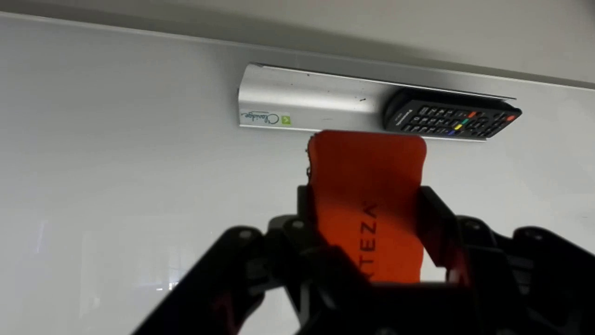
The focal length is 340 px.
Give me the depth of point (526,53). 51.9 cm
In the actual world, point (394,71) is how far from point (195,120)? 24.1 cm
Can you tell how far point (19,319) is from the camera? 23.6 cm
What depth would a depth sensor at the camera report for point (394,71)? 40.8 cm
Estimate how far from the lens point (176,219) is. 29.3 cm
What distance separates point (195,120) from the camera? 30.9 cm
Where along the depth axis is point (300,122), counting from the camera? 32.9 cm
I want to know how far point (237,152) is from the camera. 31.8 cm
